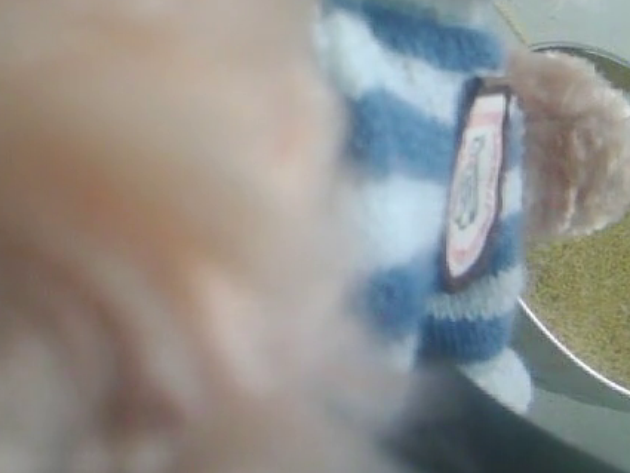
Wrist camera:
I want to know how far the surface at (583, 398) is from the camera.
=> 26 cm
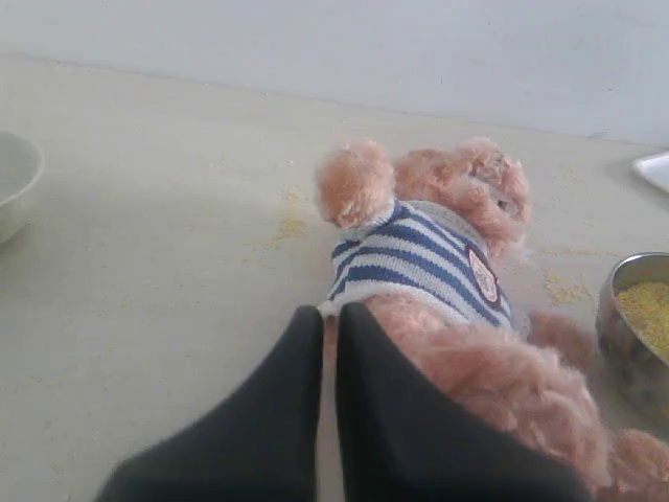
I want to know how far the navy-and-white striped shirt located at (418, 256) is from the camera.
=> 26 cm
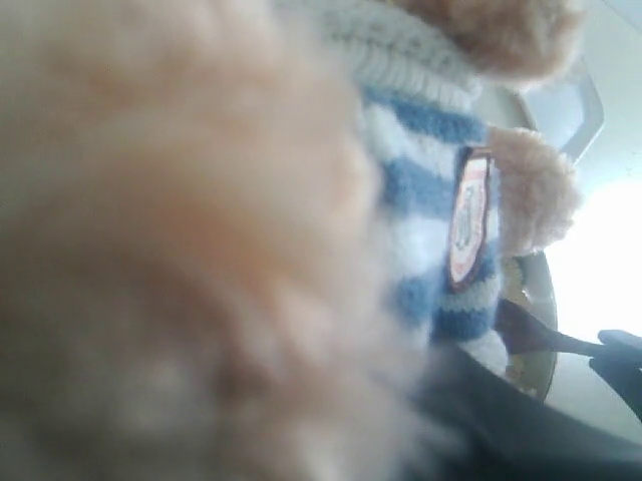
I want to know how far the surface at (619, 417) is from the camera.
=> 47 cm
